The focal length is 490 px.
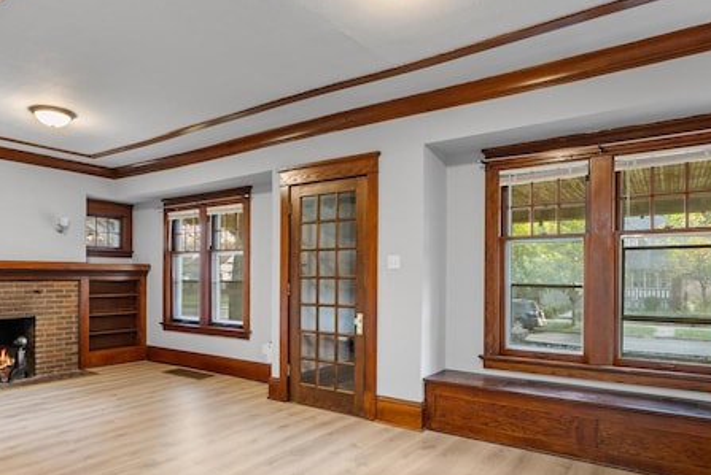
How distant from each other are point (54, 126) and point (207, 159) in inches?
60.4

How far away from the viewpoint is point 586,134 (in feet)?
12.2

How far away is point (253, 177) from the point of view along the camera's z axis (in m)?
5.46

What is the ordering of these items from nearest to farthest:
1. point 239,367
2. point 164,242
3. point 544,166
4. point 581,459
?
1. point 581,459
2. point 544,166
3. point 239,367
4. point 164,242

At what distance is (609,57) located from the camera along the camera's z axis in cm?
319

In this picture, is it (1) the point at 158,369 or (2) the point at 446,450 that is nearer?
(2) the point at 446,450

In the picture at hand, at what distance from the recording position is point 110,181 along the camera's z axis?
22.8 ft

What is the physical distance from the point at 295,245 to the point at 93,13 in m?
2.53

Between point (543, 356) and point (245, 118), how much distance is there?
11.0 ft

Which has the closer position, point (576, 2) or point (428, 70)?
point (576, 2)

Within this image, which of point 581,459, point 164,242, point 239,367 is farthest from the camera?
point 164,242

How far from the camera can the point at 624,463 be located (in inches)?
122

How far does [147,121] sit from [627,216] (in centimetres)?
430

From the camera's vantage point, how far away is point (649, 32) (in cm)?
299

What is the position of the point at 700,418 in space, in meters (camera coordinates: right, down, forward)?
(2.09, 1.10, 2.86)

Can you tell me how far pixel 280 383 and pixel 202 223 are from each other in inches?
104

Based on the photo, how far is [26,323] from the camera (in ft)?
20.0

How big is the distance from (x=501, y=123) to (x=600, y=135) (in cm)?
74

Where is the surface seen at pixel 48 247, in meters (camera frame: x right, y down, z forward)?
(-3.80, 0.14, 6.25)

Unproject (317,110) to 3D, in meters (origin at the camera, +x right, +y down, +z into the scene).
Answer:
(-0.33, -1.10, 4.43)

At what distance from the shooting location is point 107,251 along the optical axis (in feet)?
23.3

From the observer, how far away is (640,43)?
3.09 meters

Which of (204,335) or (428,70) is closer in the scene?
(428,70)
